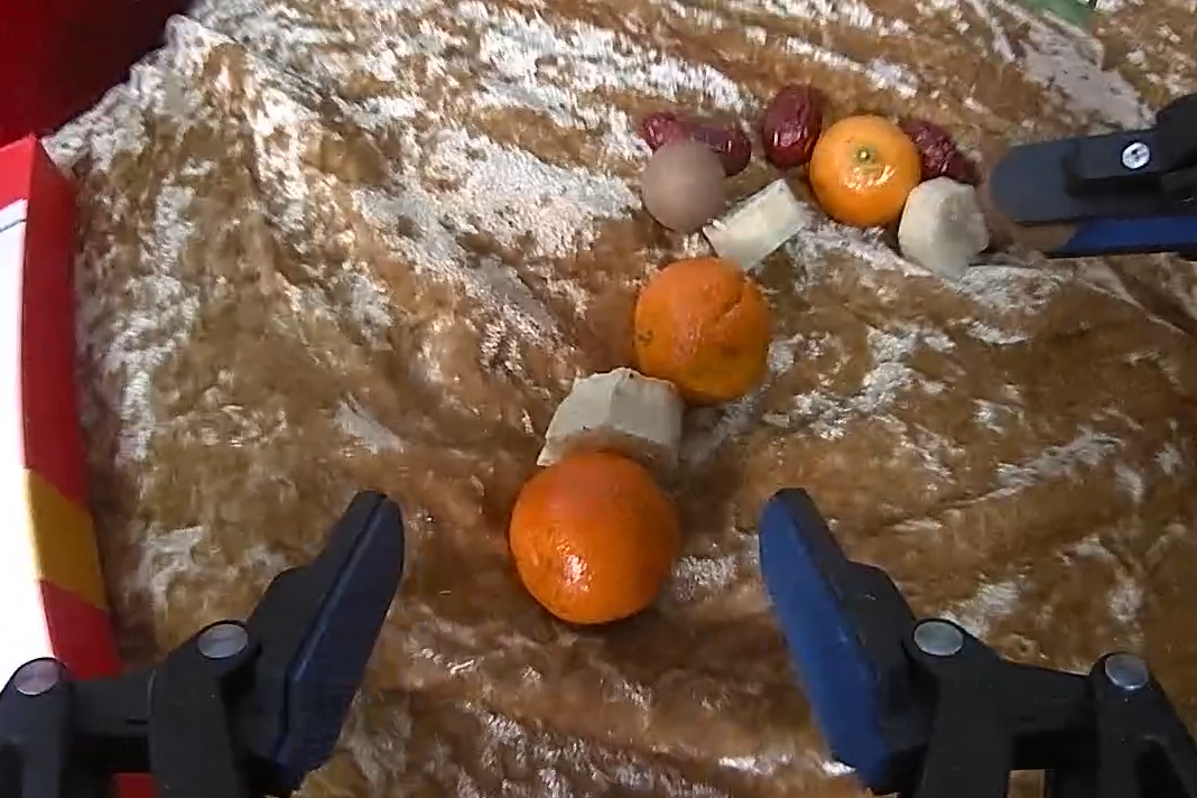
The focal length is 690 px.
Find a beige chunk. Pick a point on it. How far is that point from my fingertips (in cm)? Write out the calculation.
Where the fingertips would meet: at (579, 502), depth ≈ 13.1 cm
Beige chunk: at (629, 414), depth ≈ 14.3 cm
Ahead = object depth - fingertip depth = 14.3 - 13.1 = 1.2 cm
Right of the fingertips ≈ 1.0 cm
Down from the fingertips ≈ -1.6 cm
Straight-line distance = √(ahead² + right² + down²) = √(1.2² + 1.0² + (-1.6)²) = 2.2 cm
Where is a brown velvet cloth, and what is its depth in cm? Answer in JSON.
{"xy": [362, 226], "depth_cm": 17.5}
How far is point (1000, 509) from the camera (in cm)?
13.7
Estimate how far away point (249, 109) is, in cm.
18.8
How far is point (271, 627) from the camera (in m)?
0.08
